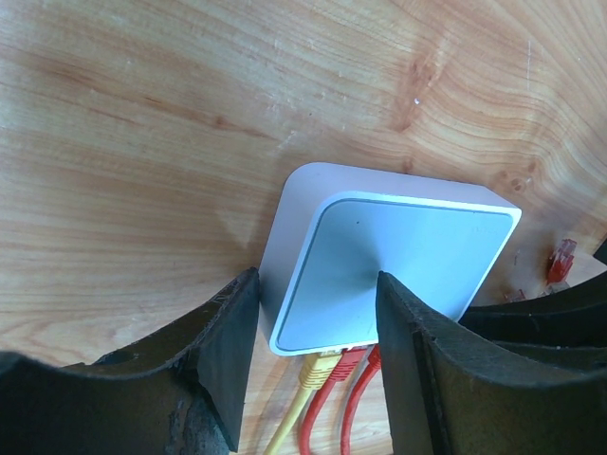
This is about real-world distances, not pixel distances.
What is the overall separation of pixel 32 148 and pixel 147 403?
80mm

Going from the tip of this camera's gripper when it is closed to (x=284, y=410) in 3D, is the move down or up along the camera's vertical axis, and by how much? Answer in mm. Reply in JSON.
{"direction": "down", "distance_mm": 77}

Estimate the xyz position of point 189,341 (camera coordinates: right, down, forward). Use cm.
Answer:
(-2.3, 2.3, 8.4)

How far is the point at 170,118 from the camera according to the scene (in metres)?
0.11

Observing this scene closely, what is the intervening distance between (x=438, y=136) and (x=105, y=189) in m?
0.12

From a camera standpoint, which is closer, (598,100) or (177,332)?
(177,332)

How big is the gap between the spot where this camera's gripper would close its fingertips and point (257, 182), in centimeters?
4.2

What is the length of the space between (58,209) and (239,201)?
51 mm

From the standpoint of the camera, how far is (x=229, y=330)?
0.10m

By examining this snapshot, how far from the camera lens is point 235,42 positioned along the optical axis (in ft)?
0.36

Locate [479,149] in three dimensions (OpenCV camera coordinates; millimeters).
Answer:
(75, -33, 170)

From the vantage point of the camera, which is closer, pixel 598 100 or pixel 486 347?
pixel 486 347

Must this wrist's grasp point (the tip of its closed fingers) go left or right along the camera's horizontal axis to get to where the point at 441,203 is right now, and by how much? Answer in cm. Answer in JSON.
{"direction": "right", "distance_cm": 4.4}

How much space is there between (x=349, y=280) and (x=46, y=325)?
9.8cm

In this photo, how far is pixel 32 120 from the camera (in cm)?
9.9

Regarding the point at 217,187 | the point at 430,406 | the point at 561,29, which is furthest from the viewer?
the point at 561,29

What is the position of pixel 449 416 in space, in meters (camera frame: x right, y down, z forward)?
(0.024, 0.031, 0.066)

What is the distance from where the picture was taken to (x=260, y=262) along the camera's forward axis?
0.15 m

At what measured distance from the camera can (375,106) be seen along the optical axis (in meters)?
0.14

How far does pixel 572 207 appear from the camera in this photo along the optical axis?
23.0 cm

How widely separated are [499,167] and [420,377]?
0.436 feet

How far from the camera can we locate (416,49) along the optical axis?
5.21 inches

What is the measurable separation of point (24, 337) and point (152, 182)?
0.06 meters

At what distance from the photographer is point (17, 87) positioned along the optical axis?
95mm

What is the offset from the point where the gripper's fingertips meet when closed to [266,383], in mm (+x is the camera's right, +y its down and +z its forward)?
(-22, 55, 45)

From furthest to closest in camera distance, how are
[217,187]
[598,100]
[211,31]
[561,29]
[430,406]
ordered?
[598,100], [561,29], [217,187], [211,31], [430,406]

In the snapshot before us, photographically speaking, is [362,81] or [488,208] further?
[488,208]
